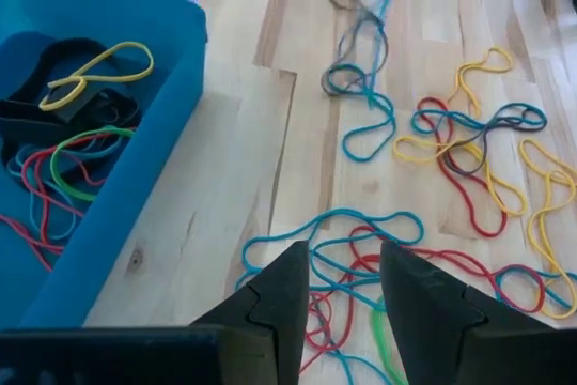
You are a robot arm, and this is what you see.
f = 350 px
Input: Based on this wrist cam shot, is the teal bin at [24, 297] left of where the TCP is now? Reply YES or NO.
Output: YES
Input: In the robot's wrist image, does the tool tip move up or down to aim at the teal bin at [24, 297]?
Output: down
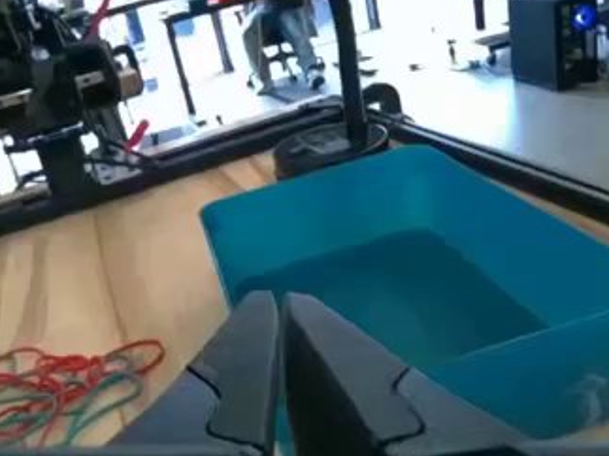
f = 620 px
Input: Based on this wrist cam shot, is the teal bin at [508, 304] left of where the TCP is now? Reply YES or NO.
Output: NO
